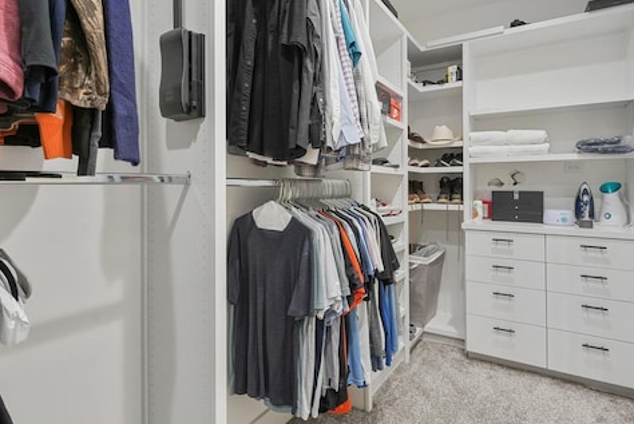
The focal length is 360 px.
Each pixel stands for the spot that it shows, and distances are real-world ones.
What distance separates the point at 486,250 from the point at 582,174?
0.89 meters

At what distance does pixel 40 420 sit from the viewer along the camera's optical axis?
106 cm

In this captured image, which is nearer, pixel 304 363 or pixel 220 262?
pixel 220 262

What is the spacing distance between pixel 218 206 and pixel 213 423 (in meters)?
0.60

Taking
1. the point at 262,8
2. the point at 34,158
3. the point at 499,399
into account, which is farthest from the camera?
the point at 499,399

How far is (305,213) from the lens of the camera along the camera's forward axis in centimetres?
146

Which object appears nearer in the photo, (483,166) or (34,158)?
(34,158)

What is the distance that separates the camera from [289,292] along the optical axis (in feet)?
4.34

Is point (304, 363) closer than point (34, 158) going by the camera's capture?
No

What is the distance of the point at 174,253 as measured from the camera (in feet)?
3.79

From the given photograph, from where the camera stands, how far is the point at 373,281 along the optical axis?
5.37 ft

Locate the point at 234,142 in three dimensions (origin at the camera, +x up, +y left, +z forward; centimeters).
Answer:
(24, 27, 124)

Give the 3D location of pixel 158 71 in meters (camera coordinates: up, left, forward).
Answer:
(0.43, 0.48, 1.14)

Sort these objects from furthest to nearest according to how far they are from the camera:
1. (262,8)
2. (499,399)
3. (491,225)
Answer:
(491,225) > (499,399) > (262,8)

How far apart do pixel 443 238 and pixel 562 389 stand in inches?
52.1

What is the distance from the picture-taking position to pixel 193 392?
111 cm

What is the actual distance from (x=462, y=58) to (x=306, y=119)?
2097 millimetres

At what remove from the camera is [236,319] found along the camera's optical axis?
4.62ft

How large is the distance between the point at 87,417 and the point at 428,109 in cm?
287

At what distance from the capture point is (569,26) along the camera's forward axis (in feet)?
6.81

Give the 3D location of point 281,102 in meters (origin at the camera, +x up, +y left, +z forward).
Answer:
(0.38, 0.11, 1.23)

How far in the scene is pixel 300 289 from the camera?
4.13ft

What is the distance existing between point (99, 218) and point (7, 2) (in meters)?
0.67
